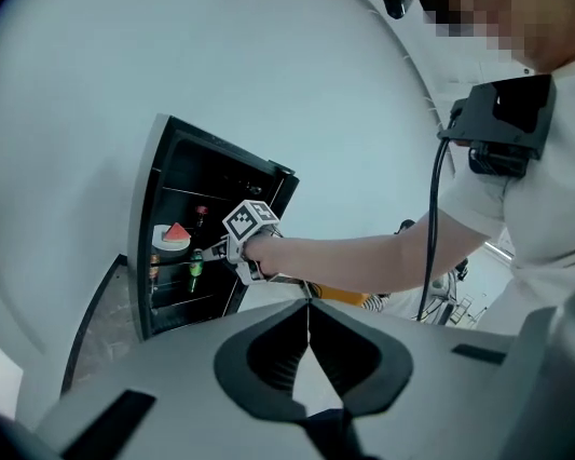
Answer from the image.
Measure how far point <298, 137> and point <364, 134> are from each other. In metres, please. 0.624 m
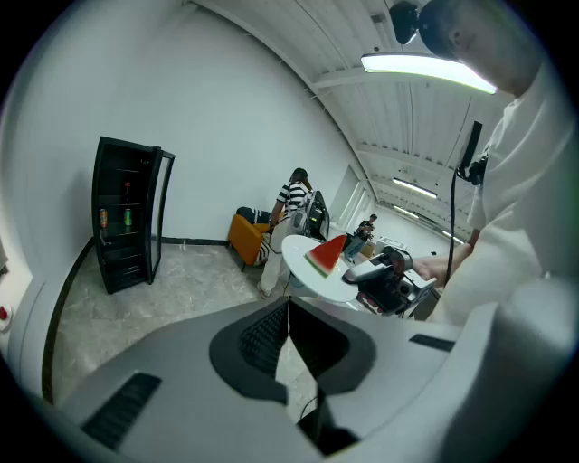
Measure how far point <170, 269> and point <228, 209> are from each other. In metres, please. 0.984 m
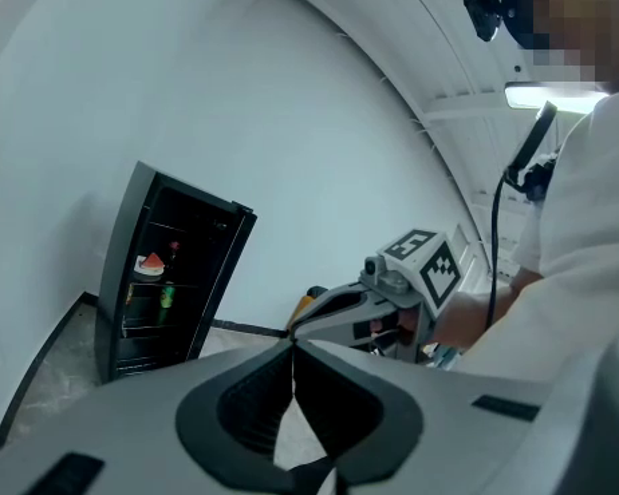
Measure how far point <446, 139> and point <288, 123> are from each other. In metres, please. 1.976 m
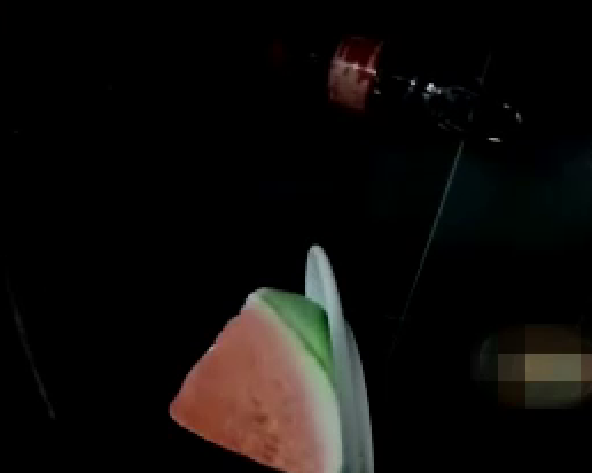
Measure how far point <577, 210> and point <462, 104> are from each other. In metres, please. 0.143 m
